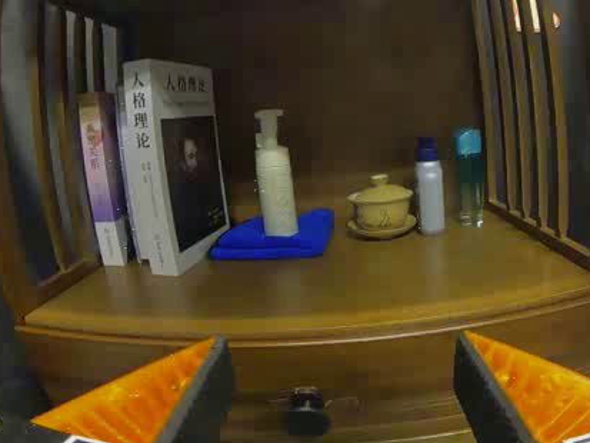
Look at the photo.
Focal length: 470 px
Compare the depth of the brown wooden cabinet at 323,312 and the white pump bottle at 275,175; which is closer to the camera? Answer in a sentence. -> Of the brown wooden cabinet at 323,312 and the white pump bottle at 275,175, the camera is closer to the brown wooden cabinet.
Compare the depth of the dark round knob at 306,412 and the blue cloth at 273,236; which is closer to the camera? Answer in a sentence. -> Of the dark round knob at 306,412 and the blue cloth at 273,236, the camera is closer to the dark round knob.
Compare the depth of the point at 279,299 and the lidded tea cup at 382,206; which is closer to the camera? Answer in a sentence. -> Of the point at 279,299 and the lidded tea cup at 382,206, the camera is closer to the point at 279,299.
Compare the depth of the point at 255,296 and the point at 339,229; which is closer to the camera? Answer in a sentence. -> Of the point at 255,296 and the point at 339,229, the camera is closer to the point at 255,296.
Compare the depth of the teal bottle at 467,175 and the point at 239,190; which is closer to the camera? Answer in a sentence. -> Of the teal bottle at 467,175 and the point at 239,190, the camera is closer to the teal bottle at 467,175.
